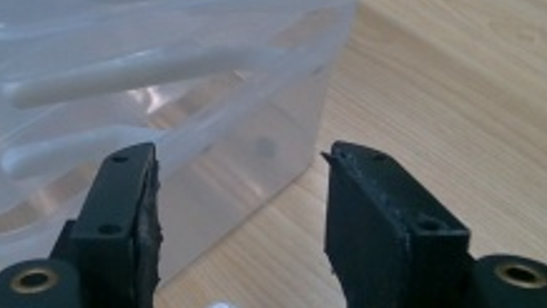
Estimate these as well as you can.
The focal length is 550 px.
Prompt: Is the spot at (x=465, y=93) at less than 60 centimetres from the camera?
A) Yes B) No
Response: A

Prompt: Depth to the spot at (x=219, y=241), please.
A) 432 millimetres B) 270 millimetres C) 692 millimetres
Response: B

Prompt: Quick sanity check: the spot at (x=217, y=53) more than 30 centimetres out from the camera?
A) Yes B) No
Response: B

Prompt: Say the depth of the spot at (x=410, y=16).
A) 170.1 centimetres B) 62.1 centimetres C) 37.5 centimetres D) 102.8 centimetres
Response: C

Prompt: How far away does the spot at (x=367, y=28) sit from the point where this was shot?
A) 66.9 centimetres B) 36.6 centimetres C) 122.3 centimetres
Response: B

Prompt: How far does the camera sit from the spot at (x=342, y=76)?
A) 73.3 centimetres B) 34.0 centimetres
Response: B

